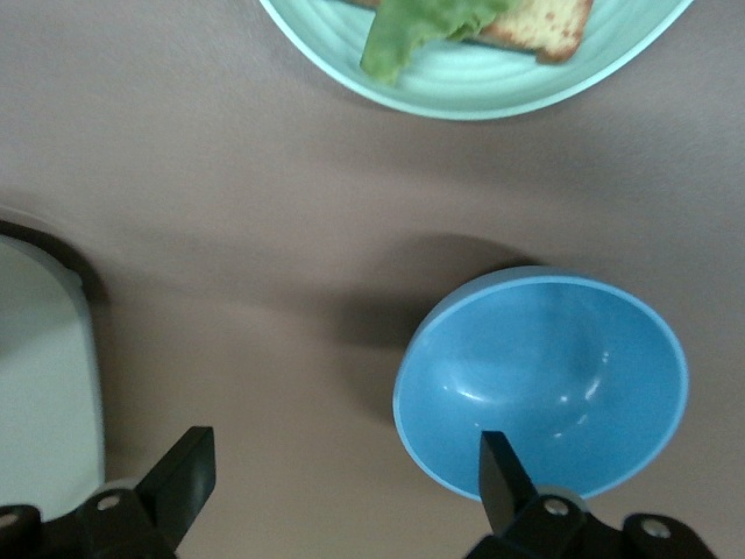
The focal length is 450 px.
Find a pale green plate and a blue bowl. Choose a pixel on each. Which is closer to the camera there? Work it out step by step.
Pale green plate: pixel (454, 80), depth ~ 19.9 cm
Blue bowl: pixel (539, 354), depth ~ 25.7 cm
Comparison: 19.9 < 25.7
Closer: pale green plate
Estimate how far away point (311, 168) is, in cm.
22.9
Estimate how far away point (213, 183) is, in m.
0.235
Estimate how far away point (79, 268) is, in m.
0.261
